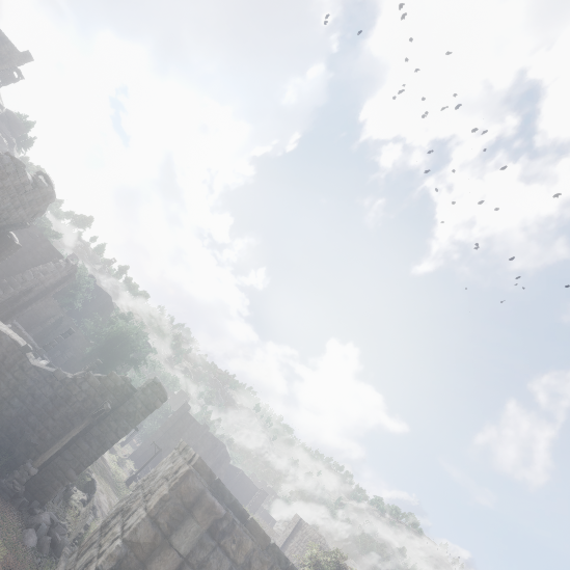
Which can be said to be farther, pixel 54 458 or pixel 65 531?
pixel 54 458

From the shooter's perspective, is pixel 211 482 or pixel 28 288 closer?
pixel 211 482

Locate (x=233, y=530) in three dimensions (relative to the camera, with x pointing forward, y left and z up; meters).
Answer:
(7.83, 1.28, -5.81)

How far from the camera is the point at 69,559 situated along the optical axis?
8027 millimetres

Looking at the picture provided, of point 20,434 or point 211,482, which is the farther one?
point 20,434

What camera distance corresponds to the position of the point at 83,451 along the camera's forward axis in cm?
1524

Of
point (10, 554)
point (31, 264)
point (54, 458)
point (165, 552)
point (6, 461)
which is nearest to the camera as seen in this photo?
point (165, 552)

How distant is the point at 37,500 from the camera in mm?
14140

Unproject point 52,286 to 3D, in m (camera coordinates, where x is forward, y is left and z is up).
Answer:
(23.71, 17.47, -0.08)

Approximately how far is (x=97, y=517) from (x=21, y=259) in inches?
721

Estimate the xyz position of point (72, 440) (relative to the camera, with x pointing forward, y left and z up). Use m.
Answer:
(15.30, 10.26, -7.45)

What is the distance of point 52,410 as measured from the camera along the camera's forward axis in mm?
15099

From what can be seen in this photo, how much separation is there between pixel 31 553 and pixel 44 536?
0.98 m

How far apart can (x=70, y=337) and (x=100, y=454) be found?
100ft

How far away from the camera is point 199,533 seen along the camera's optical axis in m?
7.33

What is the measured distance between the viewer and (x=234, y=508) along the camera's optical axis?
819 centimetres

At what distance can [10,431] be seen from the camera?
46.7ft

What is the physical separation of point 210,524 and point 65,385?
12.0 m

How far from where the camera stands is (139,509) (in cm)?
767

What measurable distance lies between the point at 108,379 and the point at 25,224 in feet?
27.0

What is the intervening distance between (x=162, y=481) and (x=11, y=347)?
38.8 ft

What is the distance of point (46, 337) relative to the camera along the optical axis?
3871 cm

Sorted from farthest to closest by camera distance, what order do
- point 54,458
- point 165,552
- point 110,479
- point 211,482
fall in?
point 110,479 > point 54,458 > point 211,482 > point 165,552
